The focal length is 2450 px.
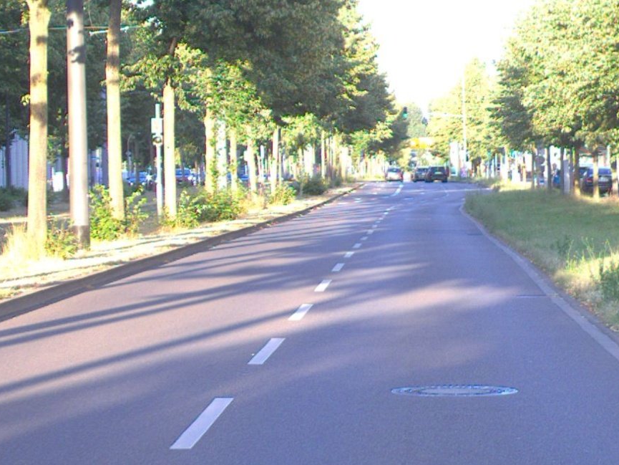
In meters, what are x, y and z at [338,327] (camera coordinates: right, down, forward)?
(0.29, 0.94, 24.55)

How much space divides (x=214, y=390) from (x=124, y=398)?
817 mm

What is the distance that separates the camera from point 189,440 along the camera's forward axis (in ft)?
46.0

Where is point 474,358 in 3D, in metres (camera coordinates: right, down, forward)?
(1.35, 1.03, 20.12)

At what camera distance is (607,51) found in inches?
2244

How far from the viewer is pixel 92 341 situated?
2226 centimetres

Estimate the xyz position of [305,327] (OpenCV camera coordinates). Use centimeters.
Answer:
(-3, 93, 2445)

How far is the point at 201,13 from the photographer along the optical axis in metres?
54.8

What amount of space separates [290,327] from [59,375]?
6074 mm

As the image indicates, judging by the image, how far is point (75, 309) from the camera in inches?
1073

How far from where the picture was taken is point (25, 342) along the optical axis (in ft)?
73.0

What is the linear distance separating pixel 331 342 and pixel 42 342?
2595 mm

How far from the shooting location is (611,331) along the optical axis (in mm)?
23626

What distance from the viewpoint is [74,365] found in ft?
64.0

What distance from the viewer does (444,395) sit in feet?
54.6
